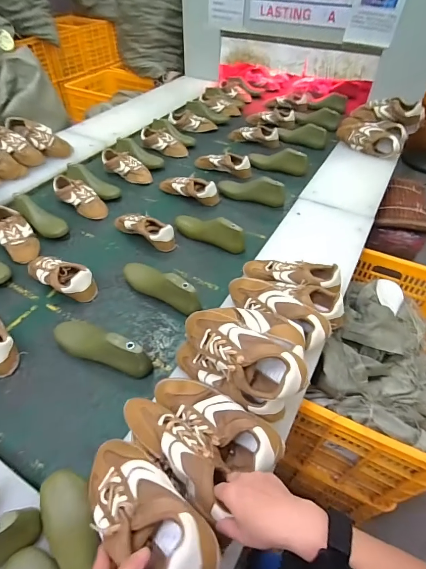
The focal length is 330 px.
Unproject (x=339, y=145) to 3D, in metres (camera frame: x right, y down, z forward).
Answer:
(0.530, -0.581, 1.381)

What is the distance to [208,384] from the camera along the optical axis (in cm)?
58.5

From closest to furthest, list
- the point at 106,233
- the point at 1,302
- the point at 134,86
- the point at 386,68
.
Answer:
1. the point at 1,302
2. the point at 106,233
3. the point at 386,68
4. the point at 134,86

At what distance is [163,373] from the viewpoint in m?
0.702

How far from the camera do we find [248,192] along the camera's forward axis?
1.123 m

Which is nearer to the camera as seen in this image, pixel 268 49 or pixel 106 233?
pixel 106 233

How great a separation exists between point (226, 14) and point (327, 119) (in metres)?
0.823

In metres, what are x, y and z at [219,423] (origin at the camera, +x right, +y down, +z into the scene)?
(0.011, 0.223, 0.529)

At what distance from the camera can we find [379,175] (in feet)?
3.956

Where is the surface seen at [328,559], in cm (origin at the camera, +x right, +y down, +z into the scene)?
(11.0, 26.0, 31.3)

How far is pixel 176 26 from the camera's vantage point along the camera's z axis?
2.010 metres

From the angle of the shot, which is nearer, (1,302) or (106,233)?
(1,302)

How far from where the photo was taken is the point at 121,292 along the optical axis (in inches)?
33.92

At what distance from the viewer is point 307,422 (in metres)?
0.794

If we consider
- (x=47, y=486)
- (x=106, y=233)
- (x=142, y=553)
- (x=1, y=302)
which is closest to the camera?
(x=142, y=553)

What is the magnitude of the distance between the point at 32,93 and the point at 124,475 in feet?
5.024

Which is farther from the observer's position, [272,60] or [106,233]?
[272,60]

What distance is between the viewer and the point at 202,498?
418mm

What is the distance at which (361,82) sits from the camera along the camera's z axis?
1720mm

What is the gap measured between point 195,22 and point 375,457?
2.207 metres

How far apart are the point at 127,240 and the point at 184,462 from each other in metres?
0.717

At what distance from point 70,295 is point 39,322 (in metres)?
0.095

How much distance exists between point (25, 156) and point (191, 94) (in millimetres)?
970
